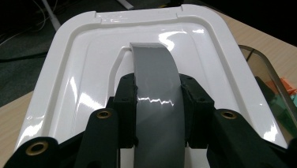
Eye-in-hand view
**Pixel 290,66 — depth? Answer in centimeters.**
40.3

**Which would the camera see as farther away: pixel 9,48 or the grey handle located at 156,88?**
pixel 9,48

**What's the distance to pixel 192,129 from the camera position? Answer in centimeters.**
8.1

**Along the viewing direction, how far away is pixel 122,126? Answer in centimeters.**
7.8

